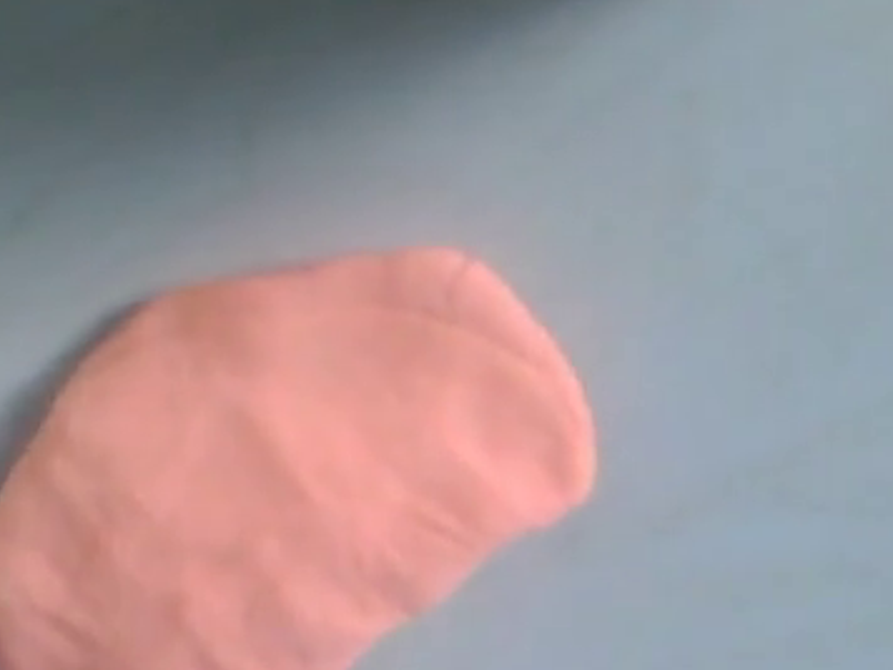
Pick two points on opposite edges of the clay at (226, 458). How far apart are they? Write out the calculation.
Actual span: about 4.4 cm
Edges: (122, 326), (371, 641)
Span in pixels = sqrt((371 - 122)^2 + (641 - 326)^2) = 402 px
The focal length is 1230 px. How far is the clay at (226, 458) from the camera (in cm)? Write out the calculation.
Distance = focal length * actual span / span in pixels = 1230 * 4.4 / 402 = 13.5 cm
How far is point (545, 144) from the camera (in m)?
0.13
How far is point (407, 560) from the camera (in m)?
0.13
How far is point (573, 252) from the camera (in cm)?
13.0
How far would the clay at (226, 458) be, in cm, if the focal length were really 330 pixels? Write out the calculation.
Distance = focal length * actual span / span in pixels = 330 * 4.4 / 402 = 3.6 cm
